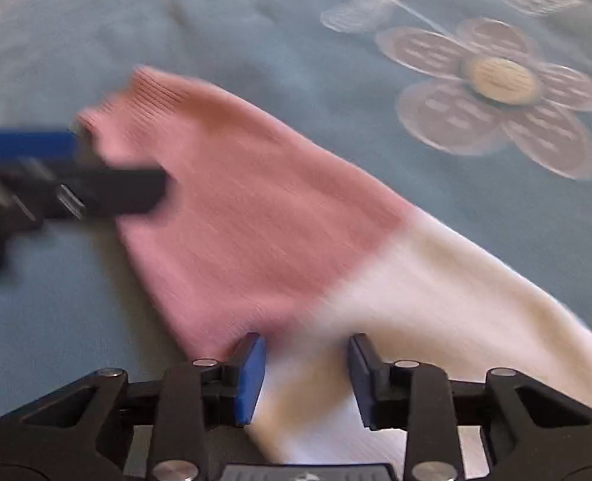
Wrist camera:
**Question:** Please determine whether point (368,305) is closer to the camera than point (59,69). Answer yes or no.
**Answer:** Yes.

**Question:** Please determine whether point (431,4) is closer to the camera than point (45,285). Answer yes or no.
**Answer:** No.

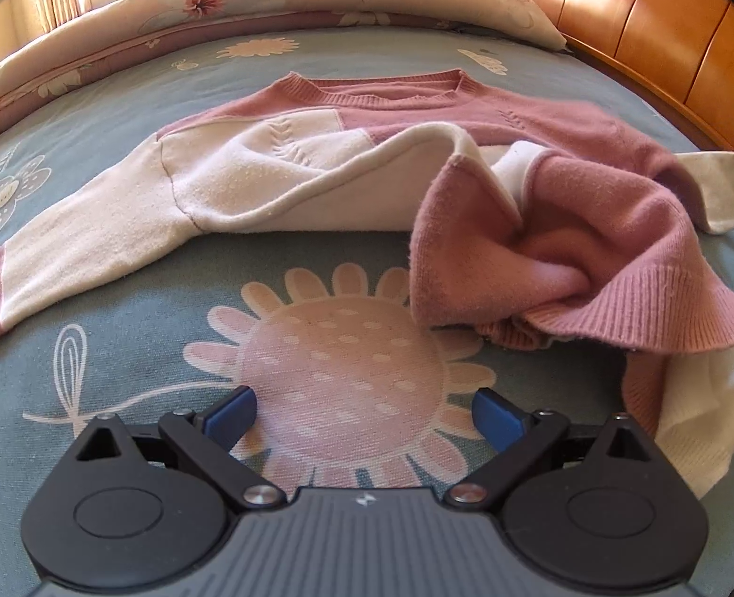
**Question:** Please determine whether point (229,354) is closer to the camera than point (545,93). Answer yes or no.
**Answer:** Yes.

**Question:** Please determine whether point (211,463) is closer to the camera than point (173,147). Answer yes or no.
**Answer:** Yes.

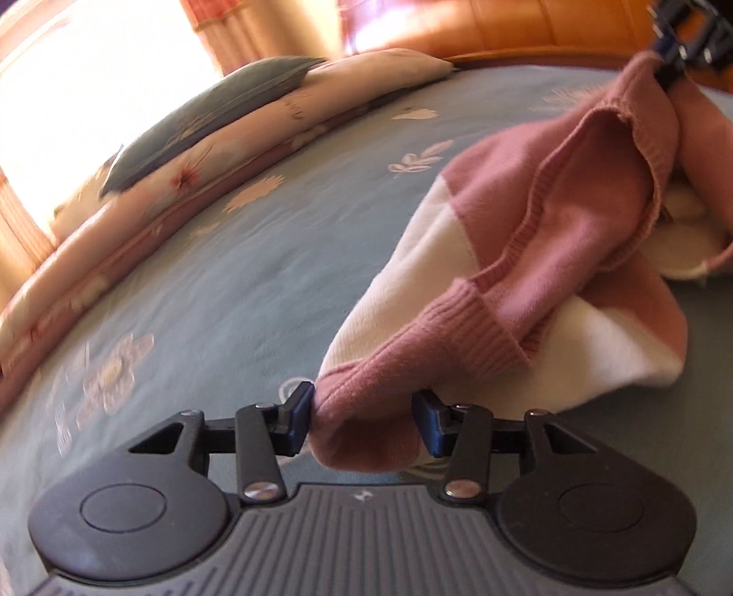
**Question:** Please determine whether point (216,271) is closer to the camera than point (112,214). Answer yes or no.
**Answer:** Yes.

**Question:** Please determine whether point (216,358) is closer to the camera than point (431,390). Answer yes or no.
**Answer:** No.

